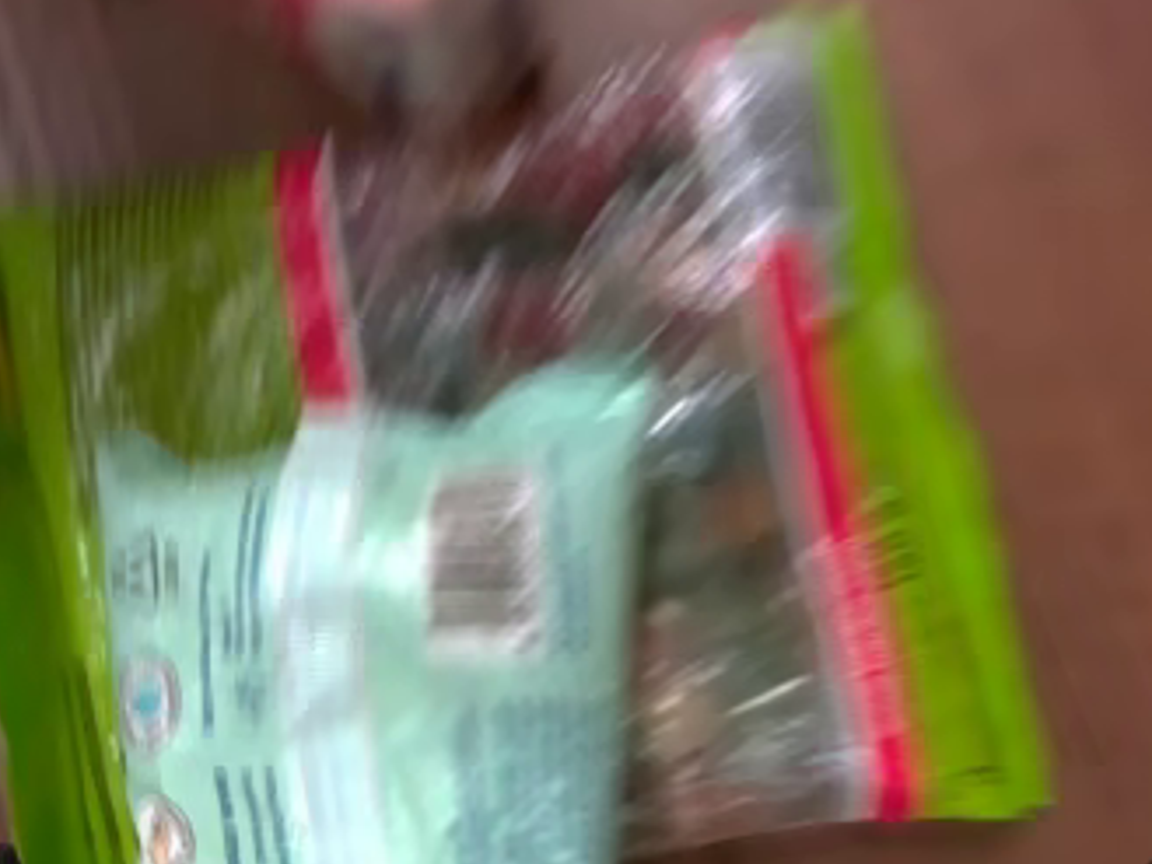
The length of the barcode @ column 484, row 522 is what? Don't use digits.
twenty-four millimetres
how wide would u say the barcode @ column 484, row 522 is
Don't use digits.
fourteen millimetres
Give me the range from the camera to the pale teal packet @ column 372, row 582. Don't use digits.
one hundred fifty-one millimetres
